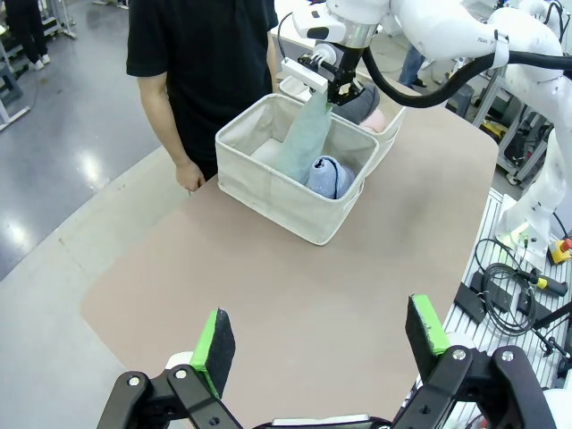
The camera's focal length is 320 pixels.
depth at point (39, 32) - 2215 mm
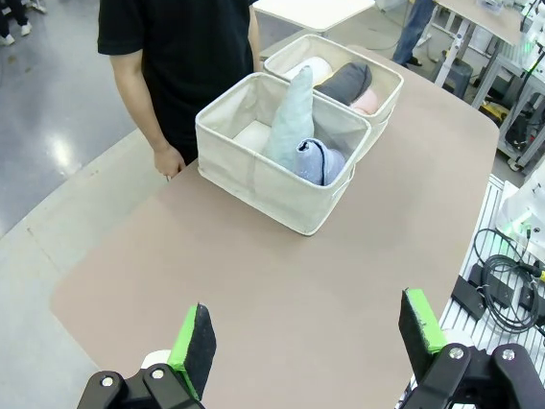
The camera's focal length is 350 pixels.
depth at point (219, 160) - 637 mm
